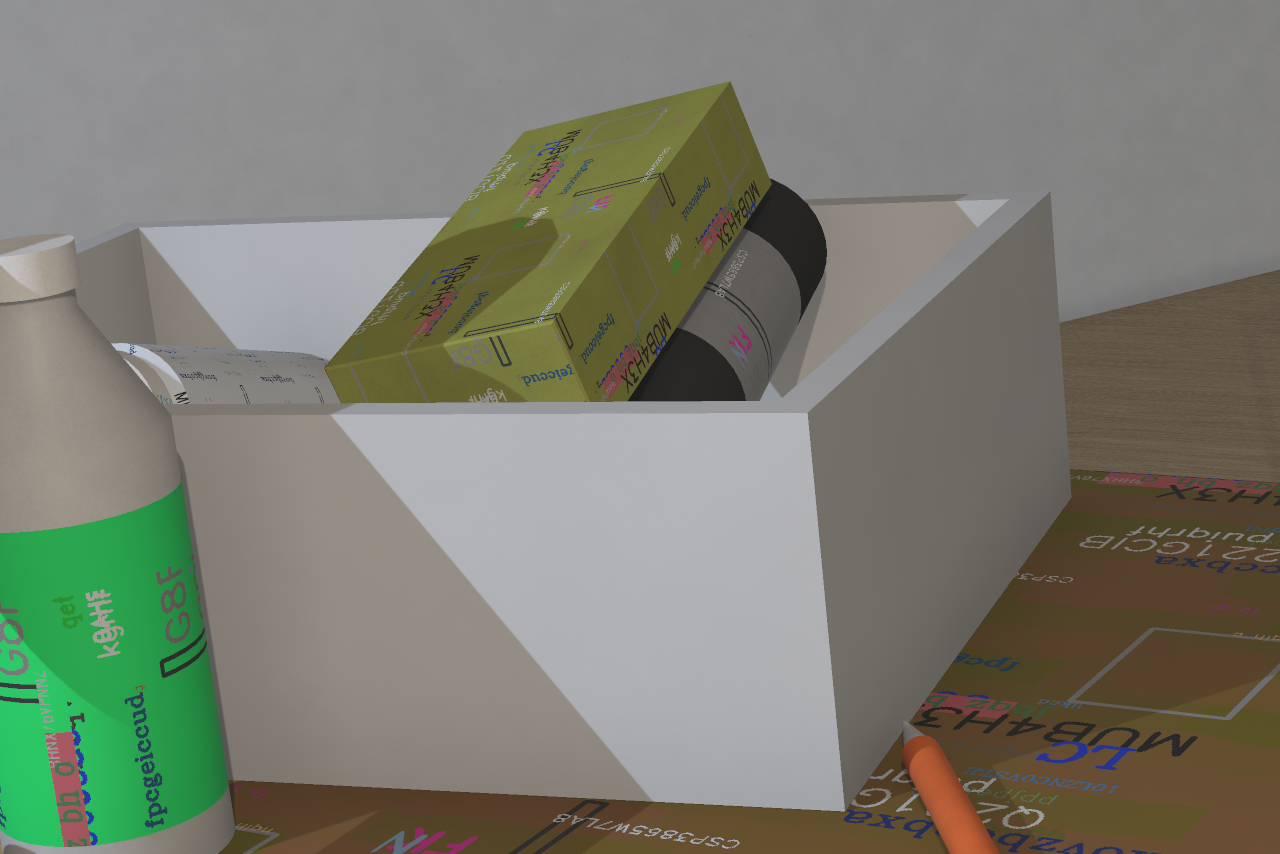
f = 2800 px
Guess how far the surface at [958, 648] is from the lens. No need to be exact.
Close to 927 mm.

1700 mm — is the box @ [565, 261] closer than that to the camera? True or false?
True.

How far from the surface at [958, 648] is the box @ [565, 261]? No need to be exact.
My estimate is 182 mm.

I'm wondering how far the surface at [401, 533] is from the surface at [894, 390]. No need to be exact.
It's about 157 mm.

